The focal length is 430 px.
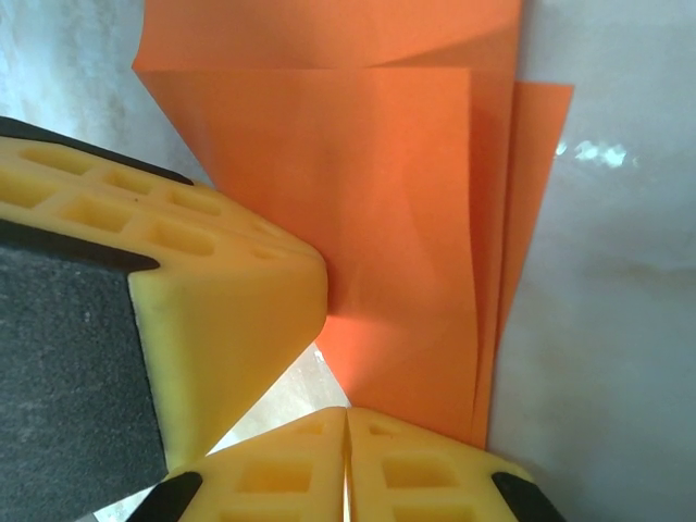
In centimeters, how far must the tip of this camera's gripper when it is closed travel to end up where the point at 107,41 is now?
13.0

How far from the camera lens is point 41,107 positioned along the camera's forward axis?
0.171 m

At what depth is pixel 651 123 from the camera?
50 millimetres

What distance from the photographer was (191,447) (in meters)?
0.066

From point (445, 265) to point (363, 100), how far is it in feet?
0.104

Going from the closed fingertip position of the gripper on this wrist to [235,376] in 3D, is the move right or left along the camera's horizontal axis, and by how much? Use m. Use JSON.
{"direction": "left", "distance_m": 0.019}

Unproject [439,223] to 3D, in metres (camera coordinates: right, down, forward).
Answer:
(0.015, -0.007, 0.070)

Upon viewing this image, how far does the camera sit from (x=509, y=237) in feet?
0.208

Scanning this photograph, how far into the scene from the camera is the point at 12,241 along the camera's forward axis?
0.050m

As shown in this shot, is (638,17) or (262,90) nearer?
(638,17)

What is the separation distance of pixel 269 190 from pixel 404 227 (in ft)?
0.115

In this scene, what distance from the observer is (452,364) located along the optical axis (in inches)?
2.90

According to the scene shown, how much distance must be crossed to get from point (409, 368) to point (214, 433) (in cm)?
3.6

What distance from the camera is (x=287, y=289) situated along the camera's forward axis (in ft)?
0.248

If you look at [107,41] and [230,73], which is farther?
[107,41]

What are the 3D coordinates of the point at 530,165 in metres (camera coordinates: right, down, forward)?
(0.026, -0.014, 0.060)

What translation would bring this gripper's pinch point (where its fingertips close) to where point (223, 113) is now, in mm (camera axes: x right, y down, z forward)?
(-29, -70, 4)

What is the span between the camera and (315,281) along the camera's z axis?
0.083 metres

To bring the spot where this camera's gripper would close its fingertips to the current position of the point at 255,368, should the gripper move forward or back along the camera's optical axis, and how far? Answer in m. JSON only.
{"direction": "back", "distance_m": 0.021}

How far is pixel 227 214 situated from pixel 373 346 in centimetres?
4.1

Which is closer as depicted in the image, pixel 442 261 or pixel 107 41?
pixel 442 261

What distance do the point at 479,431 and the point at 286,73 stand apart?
7.5 centimetres

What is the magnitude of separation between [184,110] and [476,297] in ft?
0.278

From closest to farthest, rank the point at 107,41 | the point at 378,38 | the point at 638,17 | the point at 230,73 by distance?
the point at 638,17 < the point at 378,38 < the point at 230,73 < the point at 107,41

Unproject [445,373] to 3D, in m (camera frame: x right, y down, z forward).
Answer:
(0.017, 0.019, 0.075)

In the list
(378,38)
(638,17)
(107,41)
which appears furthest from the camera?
(107,41)

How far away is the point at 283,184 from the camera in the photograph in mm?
91
